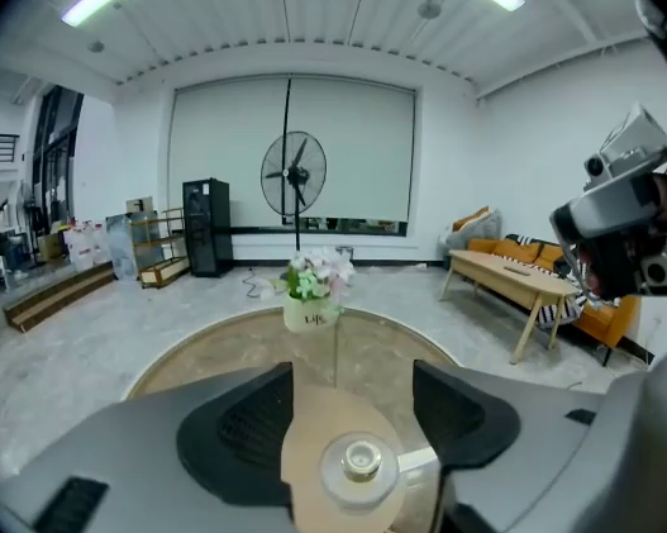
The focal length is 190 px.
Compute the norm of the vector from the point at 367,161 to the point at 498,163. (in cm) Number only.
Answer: 191.4
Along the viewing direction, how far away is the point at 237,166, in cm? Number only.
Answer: 231.4
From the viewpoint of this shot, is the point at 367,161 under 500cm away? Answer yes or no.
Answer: yes
